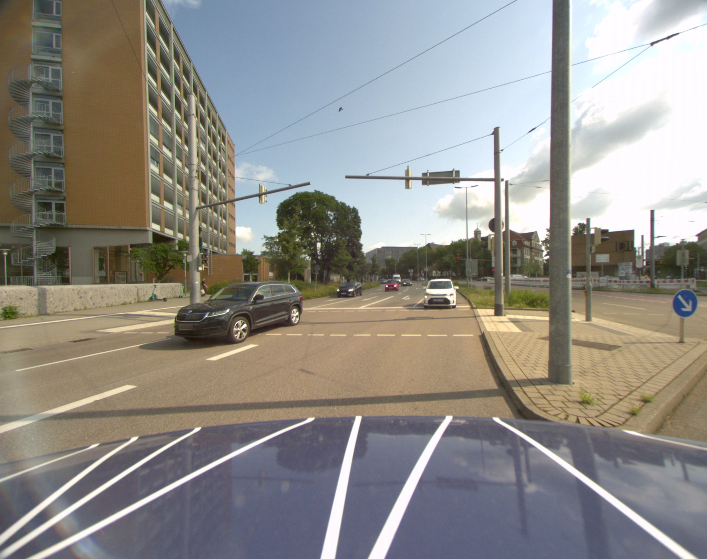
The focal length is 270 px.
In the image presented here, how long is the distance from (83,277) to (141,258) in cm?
746

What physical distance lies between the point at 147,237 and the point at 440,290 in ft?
112

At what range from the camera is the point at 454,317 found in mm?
10351

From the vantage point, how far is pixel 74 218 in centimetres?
2997

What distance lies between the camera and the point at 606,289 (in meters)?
23.4

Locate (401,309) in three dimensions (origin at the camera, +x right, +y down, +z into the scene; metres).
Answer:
(2.43, 1.52, 13.24)

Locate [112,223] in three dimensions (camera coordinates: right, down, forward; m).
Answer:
(-26.86, -6.18, 30.65)

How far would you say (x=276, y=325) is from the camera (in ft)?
28.6

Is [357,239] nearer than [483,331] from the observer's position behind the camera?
No

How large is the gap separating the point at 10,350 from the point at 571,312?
19270 mm

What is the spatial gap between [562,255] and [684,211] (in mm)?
48470

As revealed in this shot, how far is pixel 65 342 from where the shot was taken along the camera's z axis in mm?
8737

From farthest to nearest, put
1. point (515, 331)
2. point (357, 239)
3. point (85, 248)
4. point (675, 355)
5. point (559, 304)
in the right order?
1. point (357, 239)
2. point (85, 248)
3. point (559, 304)
4. point (515, 331)
5. point (675, 355)

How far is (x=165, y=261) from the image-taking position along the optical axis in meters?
31.6

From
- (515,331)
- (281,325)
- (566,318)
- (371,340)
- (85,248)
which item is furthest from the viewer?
(85,248)

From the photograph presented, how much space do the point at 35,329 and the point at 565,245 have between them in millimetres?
54162

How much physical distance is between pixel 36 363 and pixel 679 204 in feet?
37.4

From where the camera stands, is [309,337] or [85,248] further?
[85,248]

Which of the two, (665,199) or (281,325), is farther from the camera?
(281,325)

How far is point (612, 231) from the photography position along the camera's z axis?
36553mm

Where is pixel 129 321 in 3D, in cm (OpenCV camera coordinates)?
(-1014, 192, 1233)

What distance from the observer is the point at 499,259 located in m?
58.5

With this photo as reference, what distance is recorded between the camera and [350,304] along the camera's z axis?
19064mm
